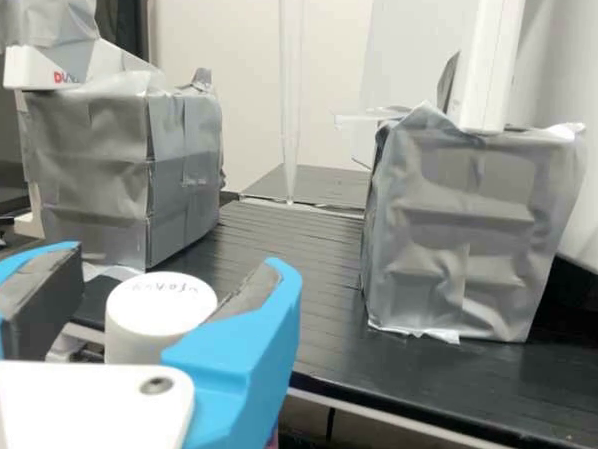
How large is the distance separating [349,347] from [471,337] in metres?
0.071

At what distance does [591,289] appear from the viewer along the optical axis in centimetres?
27.3

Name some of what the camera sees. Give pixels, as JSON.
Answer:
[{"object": "bottle", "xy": [134, 349]}]

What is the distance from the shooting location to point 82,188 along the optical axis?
28.6 cm

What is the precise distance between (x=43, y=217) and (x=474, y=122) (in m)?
0.276

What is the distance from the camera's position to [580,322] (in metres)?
0.268

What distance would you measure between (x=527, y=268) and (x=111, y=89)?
254 mm

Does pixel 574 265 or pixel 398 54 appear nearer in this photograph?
pixel 574 265

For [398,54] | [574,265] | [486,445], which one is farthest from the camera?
[398,54]

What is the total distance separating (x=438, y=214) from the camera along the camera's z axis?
225mm

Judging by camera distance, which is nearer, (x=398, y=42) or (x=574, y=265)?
(x=574, y=265)

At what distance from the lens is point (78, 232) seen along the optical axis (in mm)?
296

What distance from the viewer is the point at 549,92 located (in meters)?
0.264

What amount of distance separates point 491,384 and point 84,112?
271 mm

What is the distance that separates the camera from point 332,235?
1.287 ft

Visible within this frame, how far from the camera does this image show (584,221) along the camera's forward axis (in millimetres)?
240

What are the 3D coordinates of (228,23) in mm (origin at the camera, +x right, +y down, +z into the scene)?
(-174, -498, 1088)

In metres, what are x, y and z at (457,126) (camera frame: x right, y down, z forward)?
(0.076, -0.047, 0.211)
